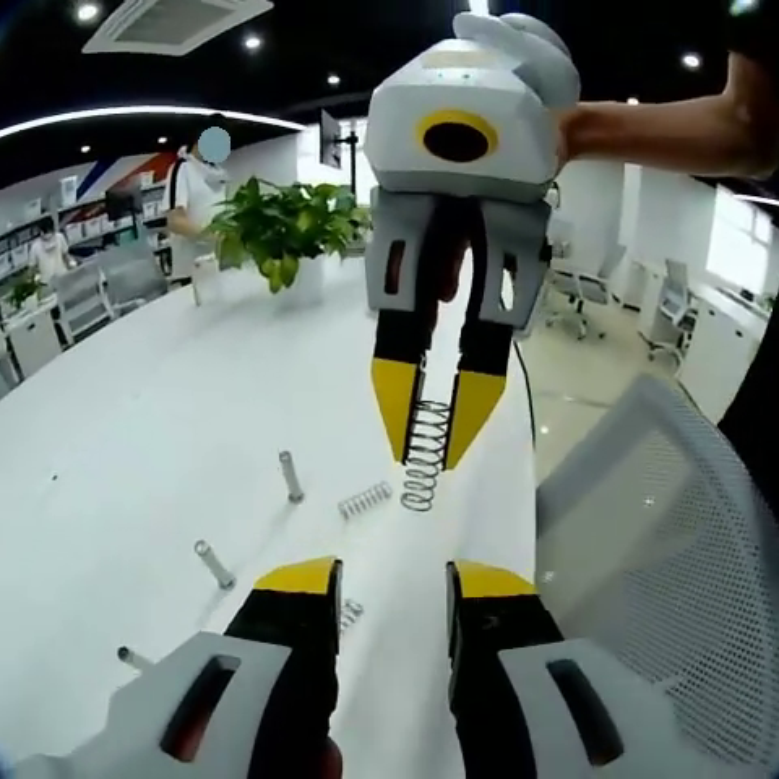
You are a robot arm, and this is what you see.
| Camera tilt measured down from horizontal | 32 deg |
